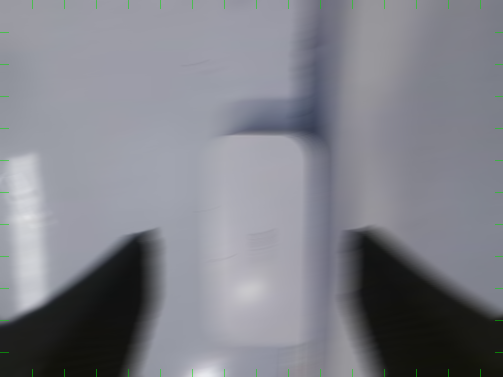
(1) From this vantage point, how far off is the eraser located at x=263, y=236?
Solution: about 0.224 metres
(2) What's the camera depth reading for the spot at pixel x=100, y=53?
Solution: about 0.239 metres
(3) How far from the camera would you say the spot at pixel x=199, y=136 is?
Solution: about 0.247 metres
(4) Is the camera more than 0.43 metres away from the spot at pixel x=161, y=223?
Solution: no
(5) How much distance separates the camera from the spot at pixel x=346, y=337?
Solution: about 0.279 metres
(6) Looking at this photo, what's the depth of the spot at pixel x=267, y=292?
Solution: about 0.232 metres
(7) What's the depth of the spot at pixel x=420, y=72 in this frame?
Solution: about 0.243 metres
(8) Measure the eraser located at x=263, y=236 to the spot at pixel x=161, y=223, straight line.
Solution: about 0.076 metres
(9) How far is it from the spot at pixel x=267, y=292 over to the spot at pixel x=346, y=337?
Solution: about 0.088 metres
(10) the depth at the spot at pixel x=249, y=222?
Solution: about 0.223 metres
